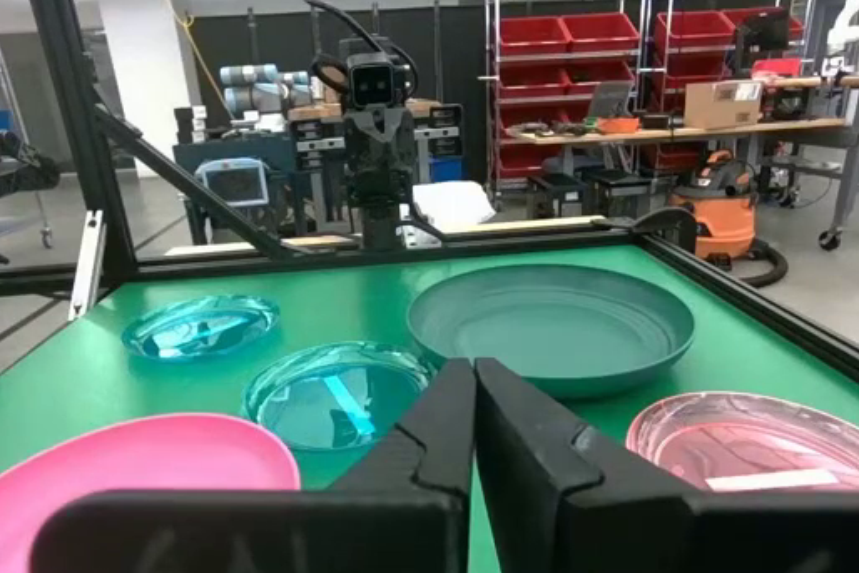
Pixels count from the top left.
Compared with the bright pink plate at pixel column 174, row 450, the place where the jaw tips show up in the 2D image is higher.
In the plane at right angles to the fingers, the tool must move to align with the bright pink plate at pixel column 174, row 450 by 17.7 centimetres left and 18.0 centimetres down.
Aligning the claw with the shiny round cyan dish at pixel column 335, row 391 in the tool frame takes 7.8 centimetres left and 18.3 centimetres down.
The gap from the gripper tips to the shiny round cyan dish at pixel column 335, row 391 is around 35.2 centimetres.
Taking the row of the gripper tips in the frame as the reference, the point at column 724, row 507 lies below it.
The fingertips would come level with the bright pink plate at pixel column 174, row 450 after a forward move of 20.9 centimetres.
